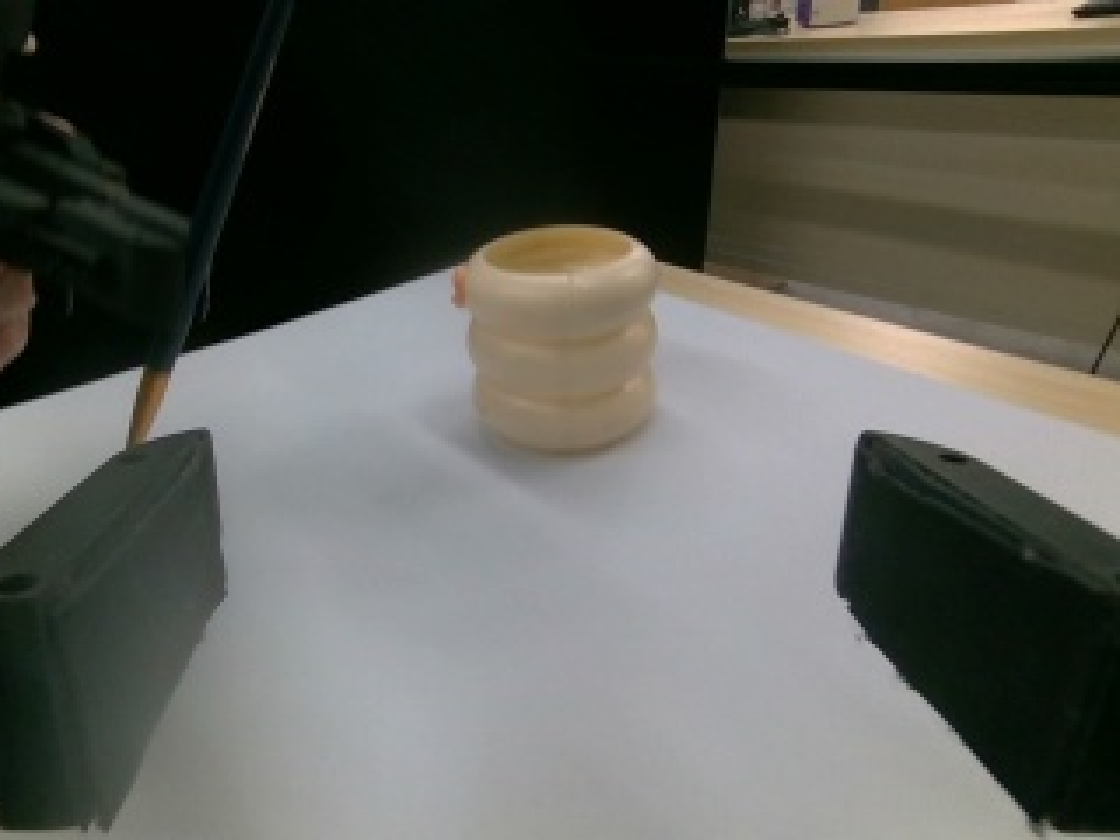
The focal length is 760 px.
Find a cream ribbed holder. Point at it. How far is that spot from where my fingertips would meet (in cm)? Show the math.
Where the fingertips would meet: pixel (523, 462), depth ≈ 11.2 cm
Cream ribbed holder: pixel (554, 285), depth ≈ 35.9 cm
Ahead = object depth - fingertip depth = 35.9 - 11.2 = 24.7 cm
Right of the fingertips ≈ 3.4 cm
Down from the fingertips ≈ -6.9 cm
Straight-line distance = sqrt(ahead^2 + right^2 + down^2) = sqrt(24.7^2 + 3.4^2 + (-6.9)^2) = 25.9 cm
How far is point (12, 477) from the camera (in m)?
0.455
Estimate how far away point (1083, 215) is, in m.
1.201
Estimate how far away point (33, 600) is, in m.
0.060
